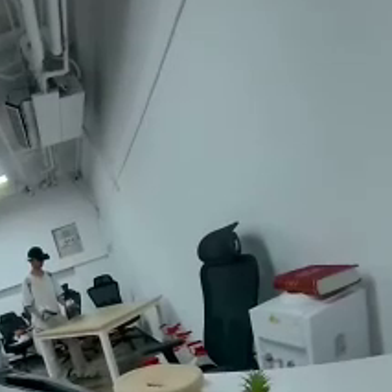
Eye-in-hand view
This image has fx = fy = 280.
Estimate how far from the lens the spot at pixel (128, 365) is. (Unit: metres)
2.89

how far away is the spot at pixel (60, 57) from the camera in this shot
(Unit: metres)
2.20

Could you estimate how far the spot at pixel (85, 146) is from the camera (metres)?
4.44

